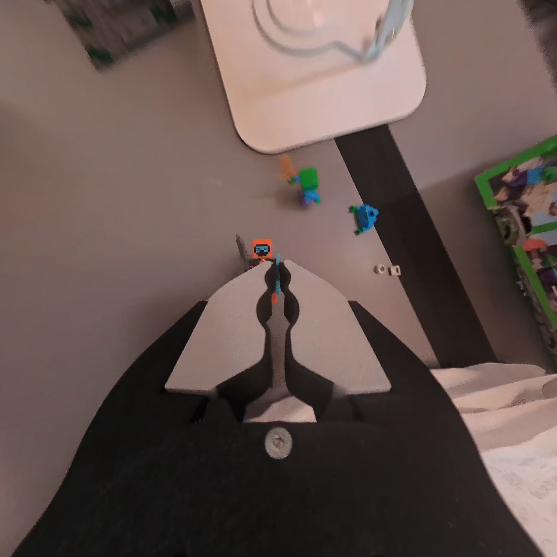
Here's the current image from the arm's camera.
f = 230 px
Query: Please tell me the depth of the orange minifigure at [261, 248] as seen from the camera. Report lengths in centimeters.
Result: around 15.0 centimeters
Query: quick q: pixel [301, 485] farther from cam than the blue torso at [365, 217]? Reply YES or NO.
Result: NO
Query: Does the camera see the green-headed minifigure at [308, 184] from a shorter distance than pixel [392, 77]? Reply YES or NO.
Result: YES
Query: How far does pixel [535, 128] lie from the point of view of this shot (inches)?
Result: around 8.1 inches
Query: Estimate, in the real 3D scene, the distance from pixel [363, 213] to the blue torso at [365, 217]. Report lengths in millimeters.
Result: around 4 millimeters
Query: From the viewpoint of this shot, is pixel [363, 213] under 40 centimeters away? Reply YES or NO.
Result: YES
